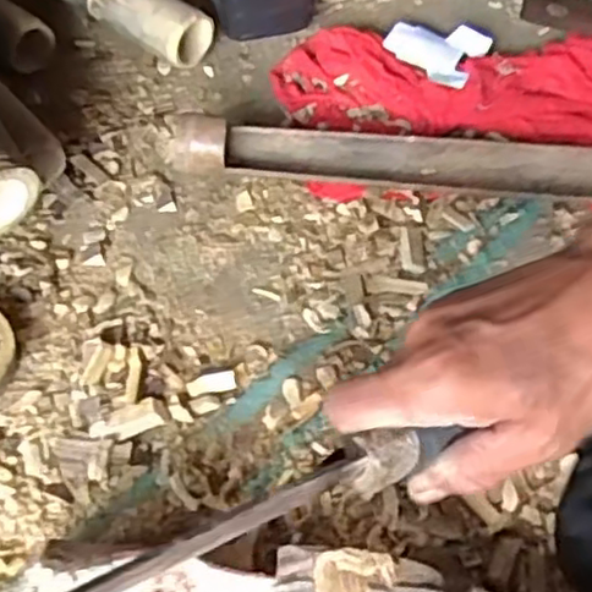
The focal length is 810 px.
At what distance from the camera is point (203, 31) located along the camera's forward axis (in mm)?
699

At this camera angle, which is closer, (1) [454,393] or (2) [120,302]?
(1) [454,393]

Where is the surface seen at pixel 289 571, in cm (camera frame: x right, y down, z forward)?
(-0.5, 12.3, 39.0)

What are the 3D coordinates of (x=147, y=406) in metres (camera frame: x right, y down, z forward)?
(-0.098, 0.071, 0.536)

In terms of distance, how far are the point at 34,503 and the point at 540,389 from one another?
0.312 metres

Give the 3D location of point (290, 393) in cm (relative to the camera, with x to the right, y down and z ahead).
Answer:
(-0.5, 6.1, 54.2)

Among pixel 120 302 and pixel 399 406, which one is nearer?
pixel 399 406

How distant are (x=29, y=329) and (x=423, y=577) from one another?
31.8cm

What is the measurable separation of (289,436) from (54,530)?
0.499 ft

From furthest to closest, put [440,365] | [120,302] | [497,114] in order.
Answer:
1. [497,114]
2. [120,302]
3. [440,365]

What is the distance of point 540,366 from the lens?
35.2 cm

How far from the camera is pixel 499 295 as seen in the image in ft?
1.227

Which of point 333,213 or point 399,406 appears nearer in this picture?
point 399,406

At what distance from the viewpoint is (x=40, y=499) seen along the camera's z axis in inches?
19.85

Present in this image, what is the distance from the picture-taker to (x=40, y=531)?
49.5 centimetres

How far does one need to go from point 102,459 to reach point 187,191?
224 mm

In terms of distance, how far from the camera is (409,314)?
0.582 m

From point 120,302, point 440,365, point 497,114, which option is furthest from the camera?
point 497,114

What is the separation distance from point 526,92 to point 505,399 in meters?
0.407

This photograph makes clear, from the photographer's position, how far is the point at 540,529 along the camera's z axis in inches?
20.03

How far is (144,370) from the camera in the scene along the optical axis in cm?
55.3

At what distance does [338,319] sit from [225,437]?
115 mm

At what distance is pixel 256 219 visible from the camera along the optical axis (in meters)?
0.627
